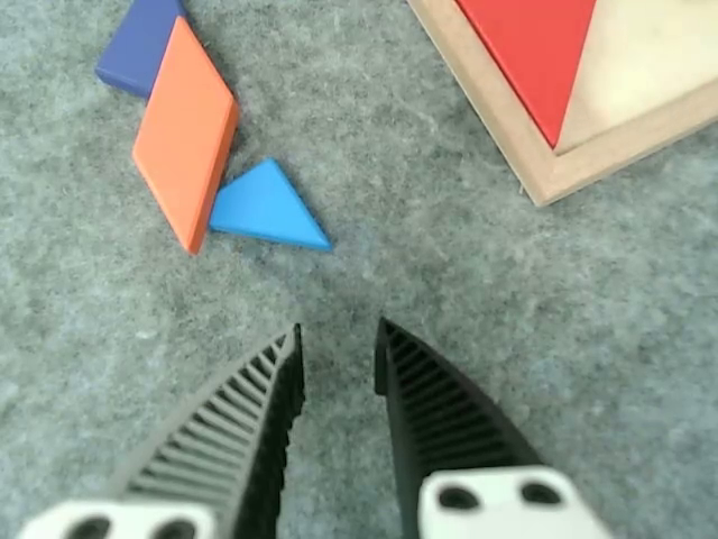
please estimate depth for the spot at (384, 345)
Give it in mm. around 122 mm
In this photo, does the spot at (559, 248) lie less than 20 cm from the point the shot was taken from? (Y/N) Y
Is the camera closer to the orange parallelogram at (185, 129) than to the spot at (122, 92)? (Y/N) Y
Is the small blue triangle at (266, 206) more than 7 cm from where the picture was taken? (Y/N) Y
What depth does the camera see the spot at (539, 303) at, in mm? around 149 mm
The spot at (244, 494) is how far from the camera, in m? around 0.08 m
